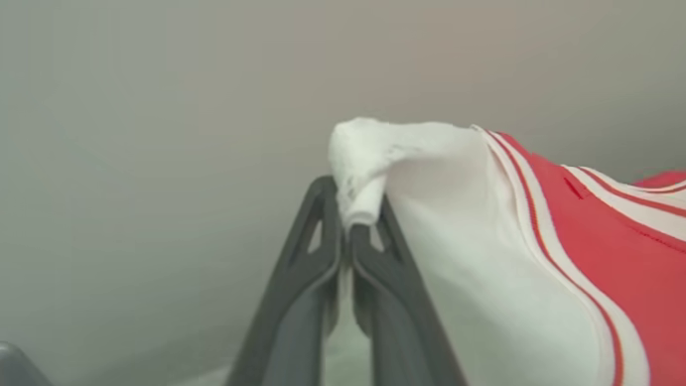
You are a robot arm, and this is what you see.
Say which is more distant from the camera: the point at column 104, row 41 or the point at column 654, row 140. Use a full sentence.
Of the pair the point at column 104, row 41 and the point at column 654, row 140, the one farther out is the point at column 654, row 140.
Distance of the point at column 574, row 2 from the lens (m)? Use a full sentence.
The point at column 574, row 2 is at a depth of 0.44 m.
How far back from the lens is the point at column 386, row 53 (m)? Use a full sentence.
The camera is separated from the point at column 386, row 53 by 0.42 m.
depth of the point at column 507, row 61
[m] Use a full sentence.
Along the camera's viewing axis, the point at column 507, row 61 is 0.46 m out.
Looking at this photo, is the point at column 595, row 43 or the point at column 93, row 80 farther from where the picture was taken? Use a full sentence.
Comparing the point at column 595, row 43 with the point at column 93, row 80, the object at greater depth is the point at column 595, row 43.
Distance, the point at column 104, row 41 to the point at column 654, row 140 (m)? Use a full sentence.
distance from the point at column 104, row 41 to the point at column 654, row 140 is roughly 0.60 m
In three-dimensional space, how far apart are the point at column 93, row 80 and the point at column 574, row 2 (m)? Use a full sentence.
The distance of the point at column 93, row 80 from the point at column 574, row 2 is about 0.43 m.
